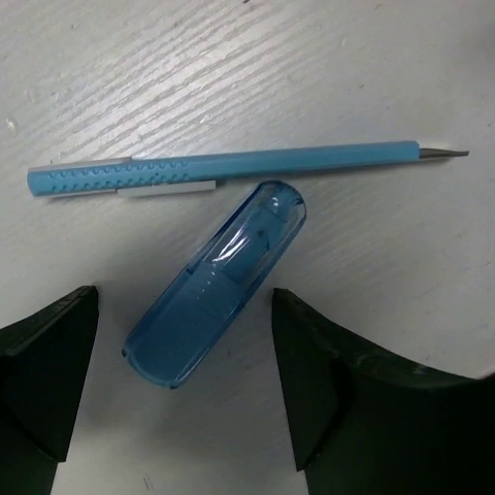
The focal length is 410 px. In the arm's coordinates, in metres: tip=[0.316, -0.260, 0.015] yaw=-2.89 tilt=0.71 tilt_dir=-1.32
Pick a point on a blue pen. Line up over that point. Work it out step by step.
Blue pen: at (180, 174)
Where the gripper would land: (182, 297)
Error right in the image ≈ 0.000 m
Error up in the image ≈ 0.043 m
Image right, in the arm's axes = (cos(yaw), sin(yaw)) = (cos(-2.89), sin(-2.89)) = (-0.969, -0.249)
Image up, in the arm's axes = (-sin(yaw), cos(yaw)) = (0.249, -0.969)
Move = error right × image right + error up × image up = 0.000 × (-0.969, -0.249) + 0.043 × (0.249, -0.969) = (0.011, -0.042) m
Goal = tip + move = (0.316, -0.260) + (0.011, -0.042) = (0.327, -0.302) m
Length of the move = √(0.011² + (-0.042)²) = 0.043 m
Lined up before moving (within 0.02 m)? 0.043 ≥ 0.02, so no
